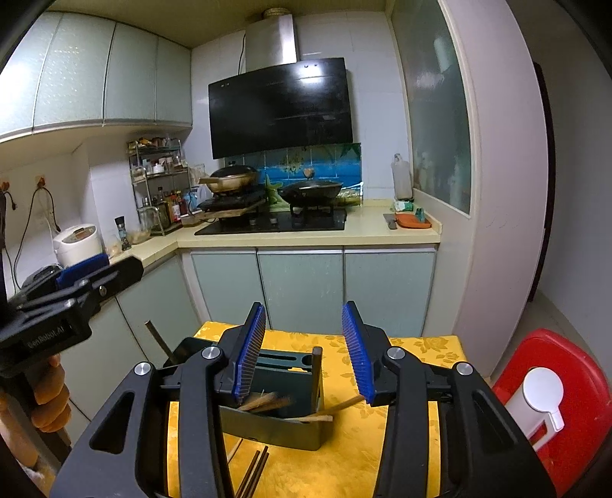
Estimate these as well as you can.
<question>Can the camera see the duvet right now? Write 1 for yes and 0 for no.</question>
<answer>0</answer>
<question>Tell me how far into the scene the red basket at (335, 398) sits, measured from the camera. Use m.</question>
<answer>Red basket not found</answer>
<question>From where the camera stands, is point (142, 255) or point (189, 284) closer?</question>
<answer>point (142, 255)</answer>
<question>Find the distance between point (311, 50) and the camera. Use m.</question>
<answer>1.064</answer>
